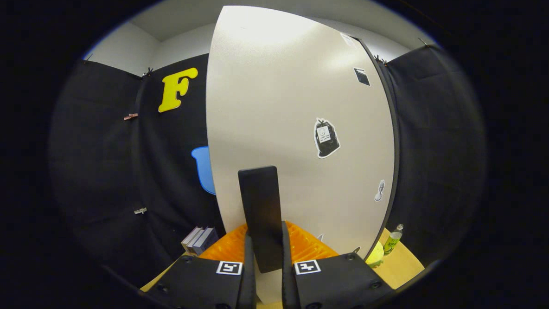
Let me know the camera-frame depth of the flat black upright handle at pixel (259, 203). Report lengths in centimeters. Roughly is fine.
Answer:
About 11 cm from the camera.
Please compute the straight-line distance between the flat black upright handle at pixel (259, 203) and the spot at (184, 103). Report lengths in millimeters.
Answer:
About 809 mm apart.
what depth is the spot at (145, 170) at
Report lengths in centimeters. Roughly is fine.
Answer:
I'd say 64 cm.
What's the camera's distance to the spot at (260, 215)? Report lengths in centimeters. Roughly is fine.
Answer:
Roughly 11 cm from the viewpoint.
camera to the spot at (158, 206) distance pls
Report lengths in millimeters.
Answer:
Estimated at 636 mm.
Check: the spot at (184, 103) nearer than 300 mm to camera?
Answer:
No.
